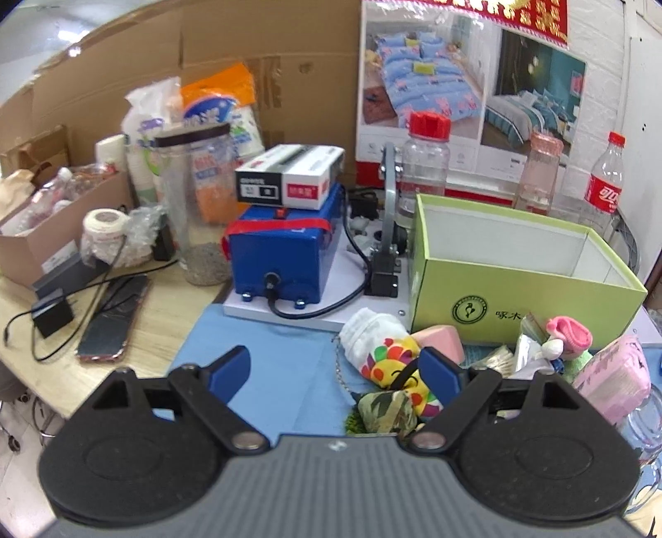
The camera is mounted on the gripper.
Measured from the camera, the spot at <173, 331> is 31.7 cm away.
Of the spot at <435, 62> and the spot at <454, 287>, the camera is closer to the spot at <454, 287>.
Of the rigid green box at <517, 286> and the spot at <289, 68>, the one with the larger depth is the spot at <289, 68>.
